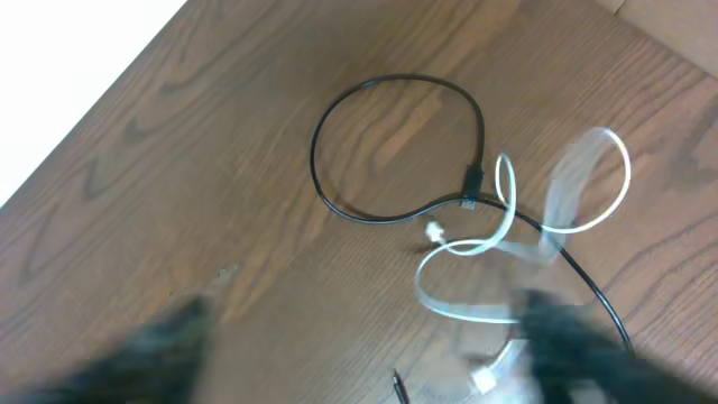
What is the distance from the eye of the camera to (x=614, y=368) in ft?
0.209

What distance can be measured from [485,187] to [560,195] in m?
0.069

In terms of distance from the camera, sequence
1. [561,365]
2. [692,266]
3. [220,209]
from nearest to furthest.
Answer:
[561,365] < [692,266] < [220,209]

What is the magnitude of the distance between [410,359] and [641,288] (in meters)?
0.220

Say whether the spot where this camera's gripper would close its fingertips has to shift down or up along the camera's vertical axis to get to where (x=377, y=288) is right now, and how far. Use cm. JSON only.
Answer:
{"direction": "down", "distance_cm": 5.6}

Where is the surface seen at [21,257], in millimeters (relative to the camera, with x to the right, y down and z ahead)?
(-442, 76, 478)

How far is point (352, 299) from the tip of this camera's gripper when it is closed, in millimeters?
291

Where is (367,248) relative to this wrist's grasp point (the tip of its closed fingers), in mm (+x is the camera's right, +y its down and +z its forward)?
(13, 16, 287)

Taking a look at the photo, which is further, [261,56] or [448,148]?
[261,56]

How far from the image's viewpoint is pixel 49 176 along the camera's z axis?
1.598 feet

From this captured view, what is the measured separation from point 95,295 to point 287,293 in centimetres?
25.4

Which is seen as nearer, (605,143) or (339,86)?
(605,143)

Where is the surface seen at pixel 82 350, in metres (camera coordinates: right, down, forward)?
(-0.333, 0.183, 0.439)

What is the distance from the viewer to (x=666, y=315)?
0.316 m

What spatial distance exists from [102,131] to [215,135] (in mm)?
171

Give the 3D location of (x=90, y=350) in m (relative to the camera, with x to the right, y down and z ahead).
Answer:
(-0.321, 0.182, 0.437)

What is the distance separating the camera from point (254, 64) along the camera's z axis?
44.4 cm

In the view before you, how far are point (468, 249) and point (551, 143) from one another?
133 mm

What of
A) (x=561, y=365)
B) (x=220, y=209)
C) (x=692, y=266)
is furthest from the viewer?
(x=220, y=209)

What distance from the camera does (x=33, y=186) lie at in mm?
491

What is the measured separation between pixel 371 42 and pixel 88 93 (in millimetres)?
360

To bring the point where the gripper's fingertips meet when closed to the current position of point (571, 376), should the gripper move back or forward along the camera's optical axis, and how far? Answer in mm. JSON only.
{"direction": "back", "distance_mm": 17}

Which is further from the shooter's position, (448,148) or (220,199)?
(220,199)

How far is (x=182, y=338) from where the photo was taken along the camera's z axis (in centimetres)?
8.4

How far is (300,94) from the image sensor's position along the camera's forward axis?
1.395 feet

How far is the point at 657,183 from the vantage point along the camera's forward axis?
1.089 ft

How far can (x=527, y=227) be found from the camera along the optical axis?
351 mm
